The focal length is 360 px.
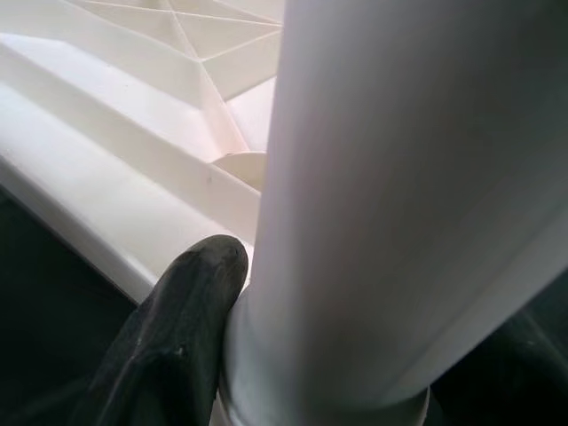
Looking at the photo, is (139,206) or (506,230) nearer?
(506,230)

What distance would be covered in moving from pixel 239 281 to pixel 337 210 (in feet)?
0.105

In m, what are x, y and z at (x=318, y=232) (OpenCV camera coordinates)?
(0.005, 0.004, 0.057)

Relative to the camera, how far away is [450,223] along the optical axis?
5.0cm

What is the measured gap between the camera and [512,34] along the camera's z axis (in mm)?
39

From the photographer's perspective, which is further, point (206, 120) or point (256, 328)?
point (206, 120)

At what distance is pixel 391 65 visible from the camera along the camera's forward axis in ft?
0.148

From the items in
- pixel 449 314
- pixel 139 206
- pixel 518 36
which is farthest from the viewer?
pixel 139 206

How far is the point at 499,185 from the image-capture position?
1.84 inches

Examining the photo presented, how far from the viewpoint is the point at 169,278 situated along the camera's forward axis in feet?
0.221

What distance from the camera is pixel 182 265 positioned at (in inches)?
2.75

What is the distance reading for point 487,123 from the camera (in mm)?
43

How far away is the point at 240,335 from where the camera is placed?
6.6 centimetres

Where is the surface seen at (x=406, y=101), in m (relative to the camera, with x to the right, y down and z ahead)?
(0.016, -0.014, 0.046)

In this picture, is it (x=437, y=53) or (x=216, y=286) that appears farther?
(x=216, y=286)

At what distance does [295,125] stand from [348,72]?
0.011 meters

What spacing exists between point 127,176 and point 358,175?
13.9 cm

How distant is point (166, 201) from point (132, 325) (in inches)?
4.05

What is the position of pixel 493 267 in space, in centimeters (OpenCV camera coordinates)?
(3.3, 0.9, 5.6)

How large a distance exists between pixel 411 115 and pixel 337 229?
2.0 centimetres

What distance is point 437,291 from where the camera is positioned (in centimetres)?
5.7

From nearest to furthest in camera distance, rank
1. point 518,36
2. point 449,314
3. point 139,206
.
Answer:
point 518,36
point 449,314
point 139,206
